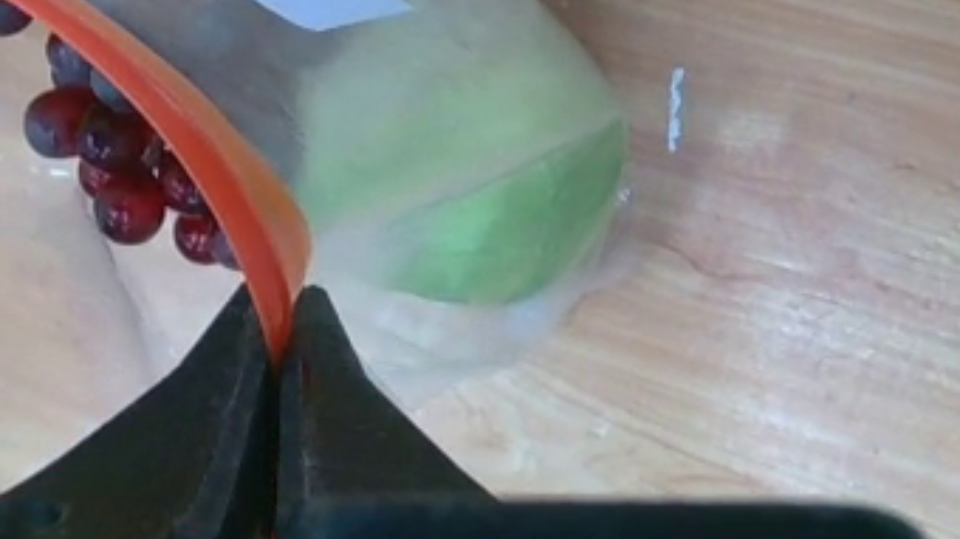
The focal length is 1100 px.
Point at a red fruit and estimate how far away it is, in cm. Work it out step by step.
Position in the image: (128, 207)
Edges: (94, 208), (165, 208)
Apparent size = 165 - 94 = 71 px
Actual size ≈ 2.1 cm
Depth = focal length * actual size / apparent size = 1100 * 2.1 / 71 = 32.5 cm
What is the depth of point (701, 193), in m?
0.342
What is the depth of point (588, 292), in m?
0.352
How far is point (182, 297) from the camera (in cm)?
39.7
